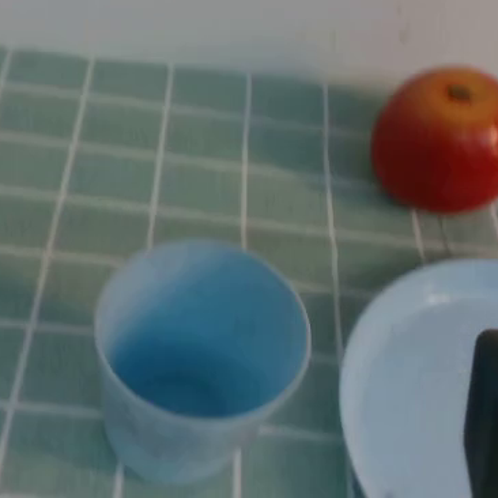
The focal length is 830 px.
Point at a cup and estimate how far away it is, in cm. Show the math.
Location: (203, 355)
Endpoints: (192, 239), (216, 471)
Span in the image = √((216 − 192)² + (471 − 239)²) = 233 px
Physical span ≈ 9.2 cm
Distance from the camera = focal length × physical span / span in the image = 830 × 9.2 / 233 = 32.8 cm
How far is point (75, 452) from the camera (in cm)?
34.3
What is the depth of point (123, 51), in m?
0.519
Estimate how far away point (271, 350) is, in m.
0.318
